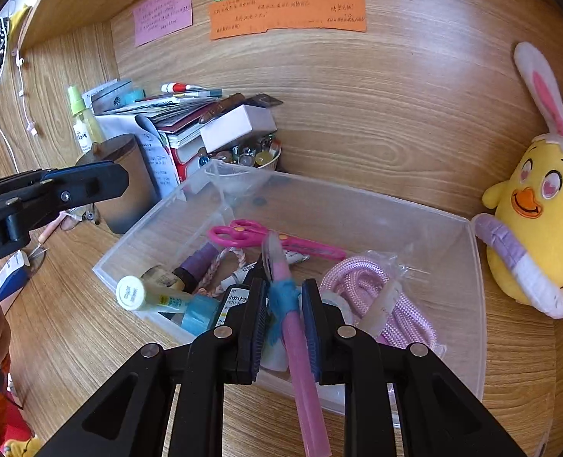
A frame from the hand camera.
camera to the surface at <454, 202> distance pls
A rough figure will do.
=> 265 millimetres
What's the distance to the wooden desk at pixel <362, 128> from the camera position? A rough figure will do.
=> 264 millimetres
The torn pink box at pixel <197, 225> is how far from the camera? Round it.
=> no torn pink box visible
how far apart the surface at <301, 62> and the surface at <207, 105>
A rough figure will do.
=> 136 millimetres
